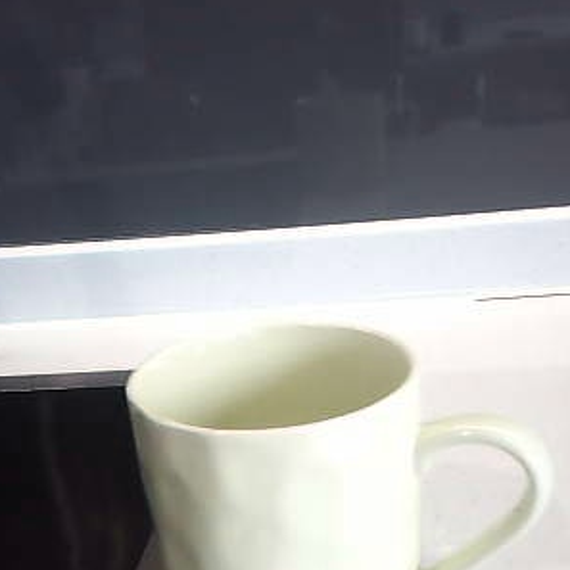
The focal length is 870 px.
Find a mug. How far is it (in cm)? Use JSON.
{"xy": [281, 436], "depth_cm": 22.8}
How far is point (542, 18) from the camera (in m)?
0.544
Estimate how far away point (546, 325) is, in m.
0.541
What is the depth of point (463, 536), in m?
0.338
